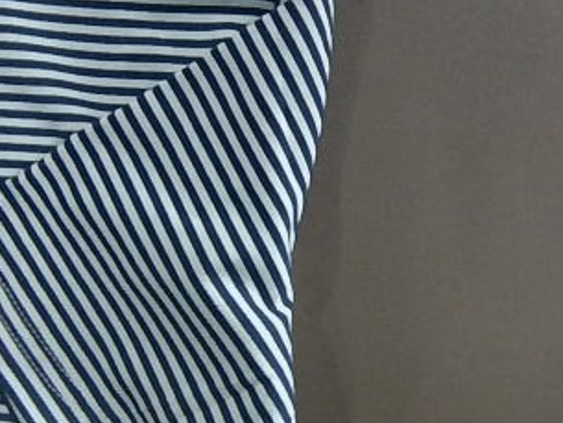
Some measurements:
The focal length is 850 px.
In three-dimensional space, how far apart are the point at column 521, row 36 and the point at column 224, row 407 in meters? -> 0.16 m
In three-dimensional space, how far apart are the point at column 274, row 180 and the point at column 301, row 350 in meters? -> 0.06 m
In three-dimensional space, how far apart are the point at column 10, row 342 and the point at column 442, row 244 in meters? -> 0.16 m
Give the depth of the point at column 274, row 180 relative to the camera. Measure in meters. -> 0.30 m
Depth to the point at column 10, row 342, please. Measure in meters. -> 0.31 m
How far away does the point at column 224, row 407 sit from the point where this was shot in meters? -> 0.29 m
